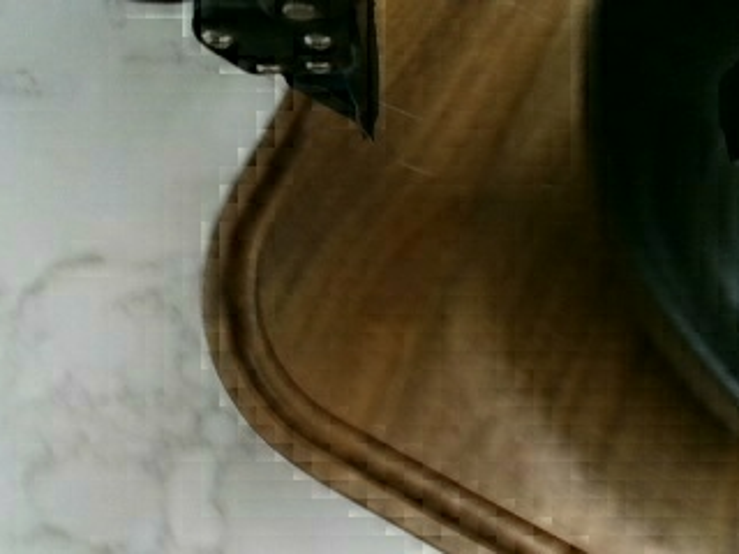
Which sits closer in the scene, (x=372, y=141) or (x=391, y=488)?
(x=391, y=488)

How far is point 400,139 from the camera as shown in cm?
20.2

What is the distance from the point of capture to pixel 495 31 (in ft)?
0.683

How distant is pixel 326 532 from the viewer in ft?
0.626

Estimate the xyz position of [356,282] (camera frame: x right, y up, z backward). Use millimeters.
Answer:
(-3, -2, -192)

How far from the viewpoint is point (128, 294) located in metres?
0.218

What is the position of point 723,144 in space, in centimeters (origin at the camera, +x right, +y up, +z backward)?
(9.2, 3.4, -18.1)

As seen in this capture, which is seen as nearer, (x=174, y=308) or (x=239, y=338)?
(x=239, y=338)

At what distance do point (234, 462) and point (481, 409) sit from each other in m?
0.071

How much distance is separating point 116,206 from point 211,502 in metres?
0.095

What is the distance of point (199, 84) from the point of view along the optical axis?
235mm

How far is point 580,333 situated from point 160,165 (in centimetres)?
13.9

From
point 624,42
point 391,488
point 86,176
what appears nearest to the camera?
point 624,42

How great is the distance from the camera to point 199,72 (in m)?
0.237

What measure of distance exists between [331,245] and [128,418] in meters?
0.077

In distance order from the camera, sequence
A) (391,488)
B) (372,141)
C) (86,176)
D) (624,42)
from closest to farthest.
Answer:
(624,42) < (391,488) < (372,141) < (86,176)

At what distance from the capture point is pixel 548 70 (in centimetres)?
20.3

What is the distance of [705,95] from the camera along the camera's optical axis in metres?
0.180

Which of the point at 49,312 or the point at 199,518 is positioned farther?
the point at 49,312

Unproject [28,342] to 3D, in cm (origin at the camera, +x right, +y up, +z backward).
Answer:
(-10.1, -2.0, -21.8)

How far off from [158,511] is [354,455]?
0.060 meters

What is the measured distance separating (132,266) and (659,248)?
0.495ft

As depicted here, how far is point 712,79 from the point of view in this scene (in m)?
0.180
